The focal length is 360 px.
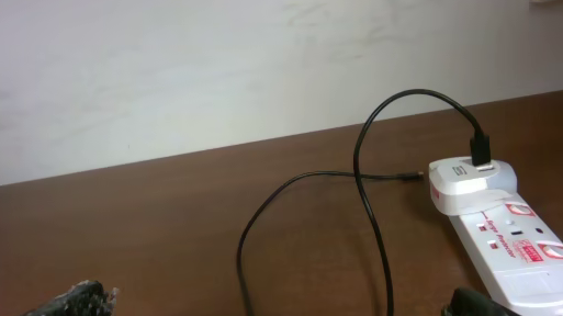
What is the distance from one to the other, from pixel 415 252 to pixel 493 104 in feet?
1.208

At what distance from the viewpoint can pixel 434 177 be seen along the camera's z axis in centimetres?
33.6

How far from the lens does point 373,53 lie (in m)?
0.560

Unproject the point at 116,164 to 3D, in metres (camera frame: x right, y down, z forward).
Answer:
(-0.316, 0.012, 0.680)

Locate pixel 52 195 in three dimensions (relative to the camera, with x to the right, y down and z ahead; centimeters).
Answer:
(-40.5, 6.7, 62.0)

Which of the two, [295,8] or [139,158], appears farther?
[139,158]

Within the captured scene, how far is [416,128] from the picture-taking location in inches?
21.82

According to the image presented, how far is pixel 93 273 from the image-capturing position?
402 mm

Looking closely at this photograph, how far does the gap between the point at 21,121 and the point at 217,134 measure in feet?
1.200

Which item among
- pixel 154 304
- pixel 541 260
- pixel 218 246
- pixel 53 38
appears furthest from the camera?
pixel 53 38

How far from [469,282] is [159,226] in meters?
0.358

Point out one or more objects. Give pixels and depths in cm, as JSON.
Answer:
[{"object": "white adapter", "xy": [468, 183], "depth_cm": 31.2}]

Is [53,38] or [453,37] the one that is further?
[53,38]

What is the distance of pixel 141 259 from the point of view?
407mm

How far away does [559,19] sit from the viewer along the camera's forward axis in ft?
1.714

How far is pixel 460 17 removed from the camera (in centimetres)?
52.9

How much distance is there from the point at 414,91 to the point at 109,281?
1.647 ft

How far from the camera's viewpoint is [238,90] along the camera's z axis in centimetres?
60.0
